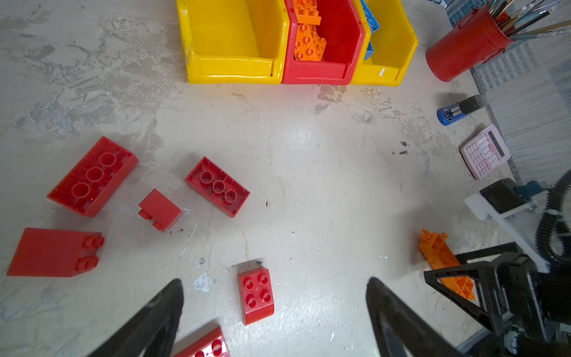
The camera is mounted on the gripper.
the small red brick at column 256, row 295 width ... 31 mm.
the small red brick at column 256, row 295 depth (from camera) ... 207 mm.
